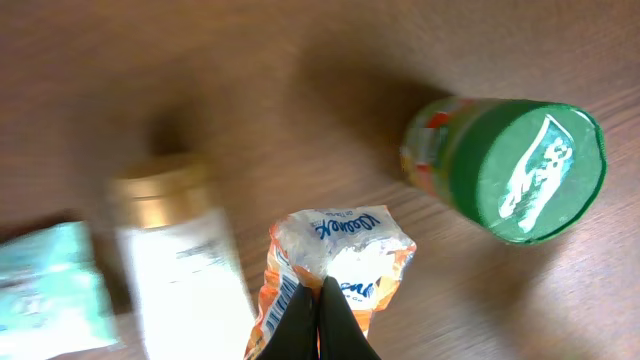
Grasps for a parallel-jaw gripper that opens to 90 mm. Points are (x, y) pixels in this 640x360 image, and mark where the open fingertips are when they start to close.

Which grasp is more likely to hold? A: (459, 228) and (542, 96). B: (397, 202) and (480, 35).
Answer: A

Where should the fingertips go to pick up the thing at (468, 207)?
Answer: [[465, 237], [531, 81]]

